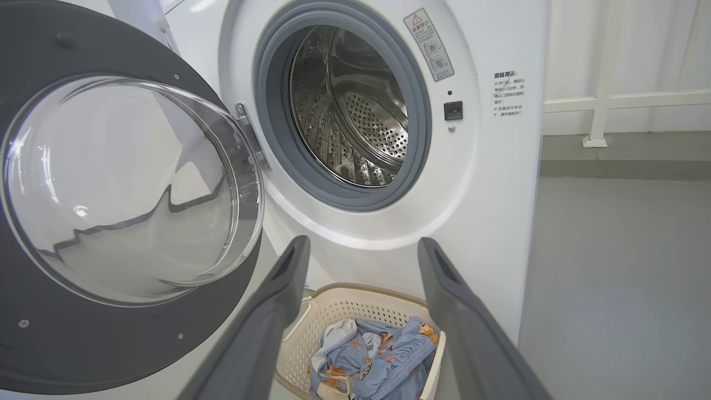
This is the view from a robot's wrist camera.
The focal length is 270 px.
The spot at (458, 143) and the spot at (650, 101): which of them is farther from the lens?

the spot at (650, 101)

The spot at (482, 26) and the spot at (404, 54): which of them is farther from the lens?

the spot at (404, 54)

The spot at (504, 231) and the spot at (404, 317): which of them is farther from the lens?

the spot at (404, 317)

